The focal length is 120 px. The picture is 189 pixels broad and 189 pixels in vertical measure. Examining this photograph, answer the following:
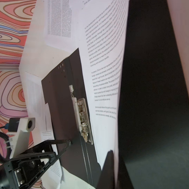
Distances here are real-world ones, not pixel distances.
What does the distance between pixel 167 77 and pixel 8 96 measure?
0.949 m

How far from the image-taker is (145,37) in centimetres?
14.1

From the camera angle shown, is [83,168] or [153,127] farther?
[83,168]

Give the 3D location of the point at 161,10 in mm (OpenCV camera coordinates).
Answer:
(78, -92, 122)

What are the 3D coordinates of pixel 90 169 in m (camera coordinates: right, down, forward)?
(-0.006, 0.169, 0.293)

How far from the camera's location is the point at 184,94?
115 mm

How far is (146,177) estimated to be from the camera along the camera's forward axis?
0.169 metres

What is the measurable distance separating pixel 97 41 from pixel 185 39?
5.64 inches

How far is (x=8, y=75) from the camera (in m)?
0.871

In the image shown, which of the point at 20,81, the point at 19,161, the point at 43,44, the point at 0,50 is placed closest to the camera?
the point at 19,161

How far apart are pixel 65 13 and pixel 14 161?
0.322m

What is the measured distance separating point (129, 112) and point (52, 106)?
33.3 cm

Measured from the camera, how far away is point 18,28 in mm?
597

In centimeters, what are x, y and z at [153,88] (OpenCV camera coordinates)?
(7.7, -0.8, 14.2)

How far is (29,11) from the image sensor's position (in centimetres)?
52.3

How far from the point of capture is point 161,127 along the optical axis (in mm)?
140

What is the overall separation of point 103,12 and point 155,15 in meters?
0.096

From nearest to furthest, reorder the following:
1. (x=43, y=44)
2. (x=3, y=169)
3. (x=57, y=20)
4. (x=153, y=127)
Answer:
(x=153, y=127) < (x=3, y=169) < (x=57, y=20) < (x=43, y=44)

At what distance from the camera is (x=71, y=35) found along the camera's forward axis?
0.285 metres

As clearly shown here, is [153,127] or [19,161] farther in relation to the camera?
[19,161]

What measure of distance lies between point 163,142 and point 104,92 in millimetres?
120

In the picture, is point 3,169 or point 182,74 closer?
point 182,74

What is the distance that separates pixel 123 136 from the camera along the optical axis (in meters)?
0.195
